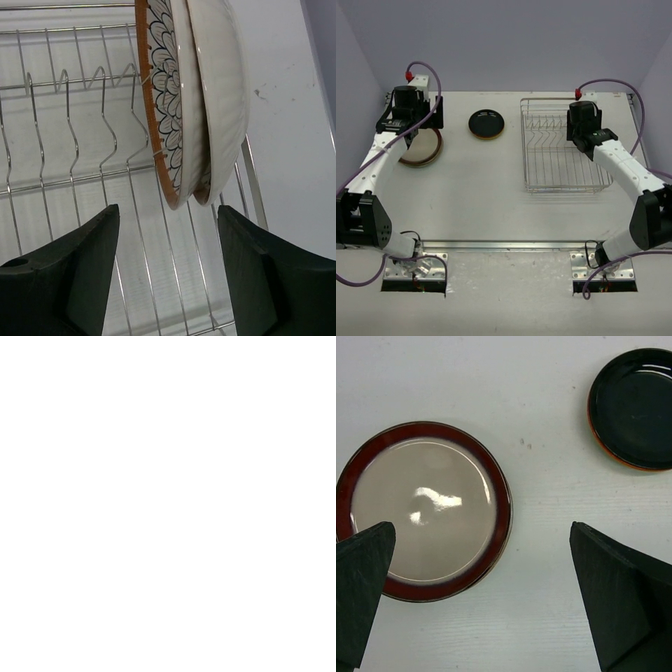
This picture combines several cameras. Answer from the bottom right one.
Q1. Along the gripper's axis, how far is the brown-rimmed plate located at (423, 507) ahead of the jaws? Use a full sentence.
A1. The axial distance from the jaws to the brown-rimmed plate located at (423, 507) is 132 millimeters.

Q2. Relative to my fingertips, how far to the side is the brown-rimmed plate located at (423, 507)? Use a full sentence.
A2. Taken left-right from the claw, the brown-rimmed plate located at (423, 507) is located 78 millimeters to the left.

